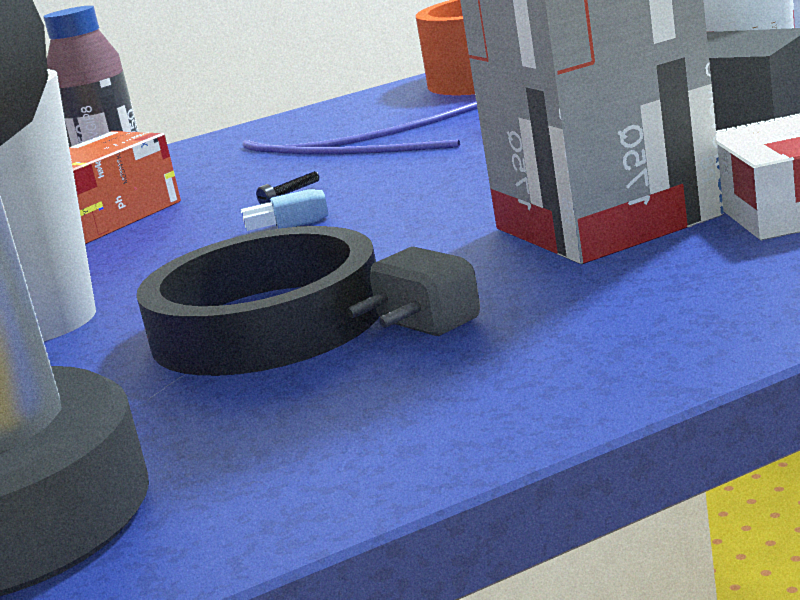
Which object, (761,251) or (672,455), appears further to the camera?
(761,251)

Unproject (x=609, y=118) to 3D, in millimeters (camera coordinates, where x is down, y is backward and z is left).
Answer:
(-70, -522, -81)

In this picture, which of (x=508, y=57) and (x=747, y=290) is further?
(x=508, y=57)

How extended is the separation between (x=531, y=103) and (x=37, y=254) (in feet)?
0.685

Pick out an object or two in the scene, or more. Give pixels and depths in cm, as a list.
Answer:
- bolt (285, 188): 69.4 cm
- plug (422, 291): 48.4 cm

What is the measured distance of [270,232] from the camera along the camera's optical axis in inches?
22.31

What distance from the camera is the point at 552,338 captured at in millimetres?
472

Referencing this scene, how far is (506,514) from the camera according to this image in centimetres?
38.3

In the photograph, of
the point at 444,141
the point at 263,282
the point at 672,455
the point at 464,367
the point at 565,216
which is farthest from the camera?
the point at 444,141

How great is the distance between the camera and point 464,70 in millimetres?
844

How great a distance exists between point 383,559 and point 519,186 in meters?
0.232

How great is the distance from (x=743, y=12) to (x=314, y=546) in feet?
1.335

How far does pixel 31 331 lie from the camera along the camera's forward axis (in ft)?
1.268

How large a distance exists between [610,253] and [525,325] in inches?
2.75

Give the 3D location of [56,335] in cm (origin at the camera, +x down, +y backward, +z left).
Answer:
(1.5, -56.4, 14.4)

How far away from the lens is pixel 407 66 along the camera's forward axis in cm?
121.1

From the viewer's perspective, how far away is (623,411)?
41.1cm

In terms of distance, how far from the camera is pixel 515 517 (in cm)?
38.5
